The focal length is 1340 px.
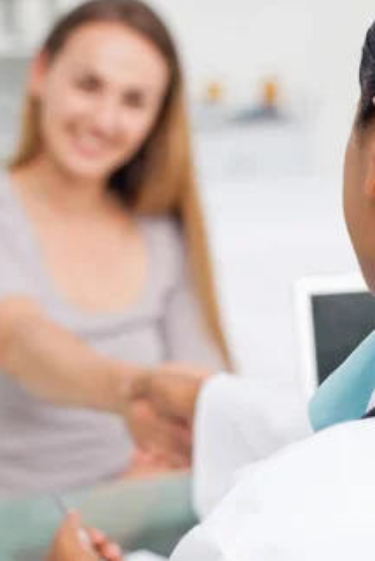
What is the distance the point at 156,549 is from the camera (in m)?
1.23

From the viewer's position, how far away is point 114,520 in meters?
1.32

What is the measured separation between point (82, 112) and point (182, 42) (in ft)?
10.4

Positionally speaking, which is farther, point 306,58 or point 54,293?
point 306,58

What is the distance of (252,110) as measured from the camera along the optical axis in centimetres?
450

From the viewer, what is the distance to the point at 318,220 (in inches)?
82.1

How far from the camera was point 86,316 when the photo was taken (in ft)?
5.66

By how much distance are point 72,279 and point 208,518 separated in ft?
3.58

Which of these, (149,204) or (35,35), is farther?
(35,35)

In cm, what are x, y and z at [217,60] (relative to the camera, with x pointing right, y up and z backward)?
(11, 80, -487)

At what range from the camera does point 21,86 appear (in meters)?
4.56

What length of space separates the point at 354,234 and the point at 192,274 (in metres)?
1.05

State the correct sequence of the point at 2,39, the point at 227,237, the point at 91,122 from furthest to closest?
the point at 2,39 → the point at 227,237 → the point at 91,122

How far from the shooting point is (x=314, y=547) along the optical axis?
2.06 ft

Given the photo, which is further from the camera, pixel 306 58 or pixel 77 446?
pixel 306 58

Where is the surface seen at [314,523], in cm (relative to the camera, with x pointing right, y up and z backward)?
(6, -11, -63)

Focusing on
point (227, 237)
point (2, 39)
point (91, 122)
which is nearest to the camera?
point (91, 122)

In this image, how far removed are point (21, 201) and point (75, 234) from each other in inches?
3.4

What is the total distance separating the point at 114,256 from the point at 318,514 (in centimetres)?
119

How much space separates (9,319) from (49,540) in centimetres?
38

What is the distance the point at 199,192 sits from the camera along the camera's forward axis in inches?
72.3

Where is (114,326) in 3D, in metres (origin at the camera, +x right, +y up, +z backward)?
(-0.10, -0.06, -1.74)

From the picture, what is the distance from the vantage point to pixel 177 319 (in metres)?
1.82
